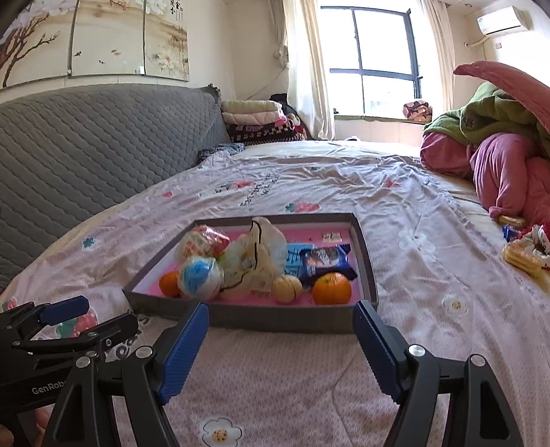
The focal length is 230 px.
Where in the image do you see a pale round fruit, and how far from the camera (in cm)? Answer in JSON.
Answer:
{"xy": [286, 288], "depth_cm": 23.1}

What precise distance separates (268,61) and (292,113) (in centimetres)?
96.0

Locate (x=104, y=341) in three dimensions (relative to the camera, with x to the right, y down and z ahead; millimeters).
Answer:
(-113, 74, 107)

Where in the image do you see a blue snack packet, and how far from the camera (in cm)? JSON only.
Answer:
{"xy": [324, 259], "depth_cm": 27.1}

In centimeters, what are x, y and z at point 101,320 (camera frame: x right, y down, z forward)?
(-23.0, 12.0, 22.3)

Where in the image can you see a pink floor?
[355,287]

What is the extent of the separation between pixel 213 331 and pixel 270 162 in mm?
840

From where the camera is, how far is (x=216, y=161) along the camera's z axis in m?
1.056

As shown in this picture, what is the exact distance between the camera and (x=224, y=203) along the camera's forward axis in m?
0.582

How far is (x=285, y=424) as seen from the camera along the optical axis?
123 millimetres

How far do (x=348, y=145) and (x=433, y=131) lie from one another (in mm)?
673

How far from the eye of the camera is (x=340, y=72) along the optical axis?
283.9 centimetres

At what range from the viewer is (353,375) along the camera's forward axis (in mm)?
153

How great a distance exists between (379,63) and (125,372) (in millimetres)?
3917

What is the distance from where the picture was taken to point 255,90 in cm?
254.5

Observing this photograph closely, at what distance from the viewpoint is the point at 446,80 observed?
72.23 inches

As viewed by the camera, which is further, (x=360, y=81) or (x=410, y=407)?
(x=360, y=81)

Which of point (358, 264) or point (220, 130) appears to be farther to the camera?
point (220, 130)

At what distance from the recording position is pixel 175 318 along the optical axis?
0.235 meters

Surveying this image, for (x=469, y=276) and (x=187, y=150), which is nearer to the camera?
(x=469, y=276)
